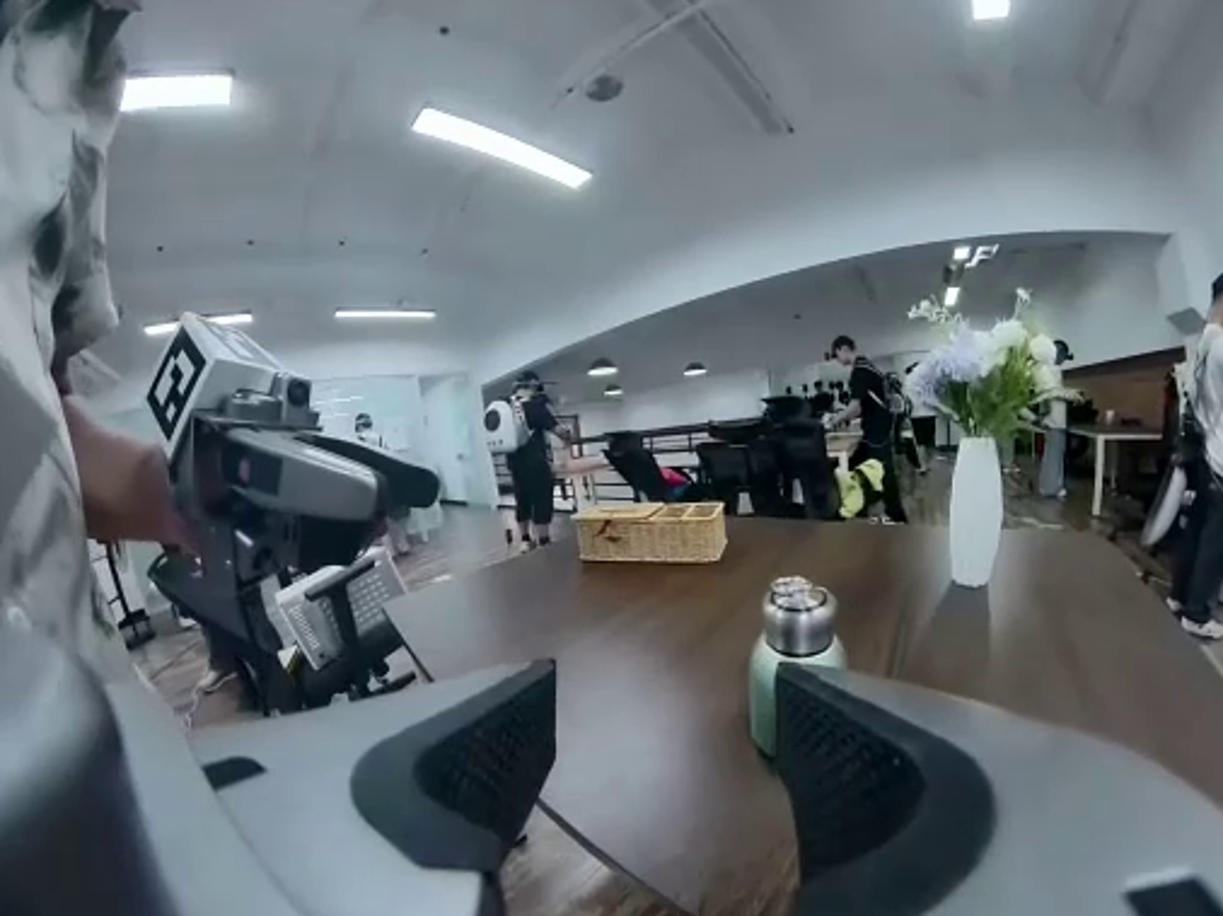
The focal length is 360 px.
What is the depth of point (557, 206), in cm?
317.2
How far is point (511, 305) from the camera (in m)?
4.478
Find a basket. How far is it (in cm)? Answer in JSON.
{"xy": [615, 532], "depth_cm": 73.3}
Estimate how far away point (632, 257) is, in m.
3.260
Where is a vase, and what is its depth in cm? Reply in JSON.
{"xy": [980, 487], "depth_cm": 40.3}
